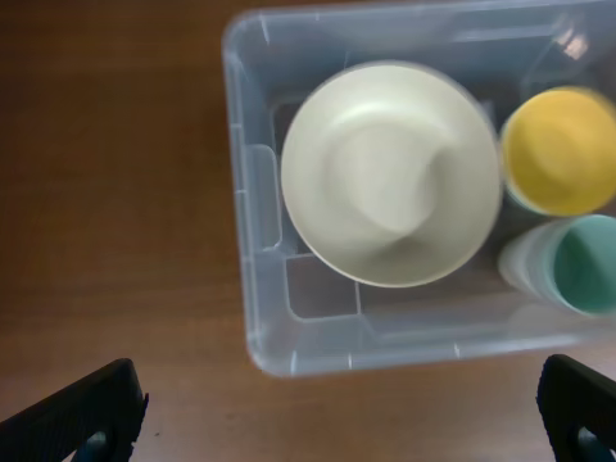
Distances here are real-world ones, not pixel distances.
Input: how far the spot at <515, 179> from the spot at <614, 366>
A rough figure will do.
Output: around 23 cm
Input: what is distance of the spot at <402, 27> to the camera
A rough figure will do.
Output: around 34 cm
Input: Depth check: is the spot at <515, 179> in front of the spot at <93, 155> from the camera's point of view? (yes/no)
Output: yes
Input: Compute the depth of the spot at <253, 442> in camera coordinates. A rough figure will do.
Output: around 44 cm
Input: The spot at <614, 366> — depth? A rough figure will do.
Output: around 42 cm
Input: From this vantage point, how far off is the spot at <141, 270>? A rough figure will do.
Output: around 46 cm
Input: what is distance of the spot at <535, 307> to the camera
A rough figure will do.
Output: around 42 cm
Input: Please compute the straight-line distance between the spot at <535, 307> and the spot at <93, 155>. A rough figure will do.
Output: around 50 cm
